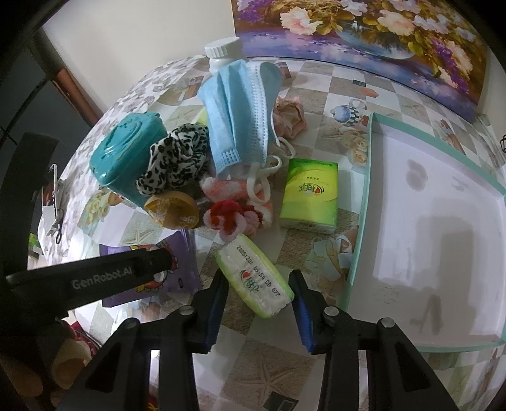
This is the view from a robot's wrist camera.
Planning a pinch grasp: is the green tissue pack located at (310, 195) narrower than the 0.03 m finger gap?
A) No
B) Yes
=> A)
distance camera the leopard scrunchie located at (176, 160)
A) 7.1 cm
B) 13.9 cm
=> B)
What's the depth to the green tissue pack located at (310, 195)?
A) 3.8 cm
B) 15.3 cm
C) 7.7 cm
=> B)
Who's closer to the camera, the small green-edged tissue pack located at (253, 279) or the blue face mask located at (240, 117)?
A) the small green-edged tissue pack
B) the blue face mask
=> A)
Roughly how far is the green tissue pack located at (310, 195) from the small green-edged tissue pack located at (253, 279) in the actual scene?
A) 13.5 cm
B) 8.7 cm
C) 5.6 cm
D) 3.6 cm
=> B)
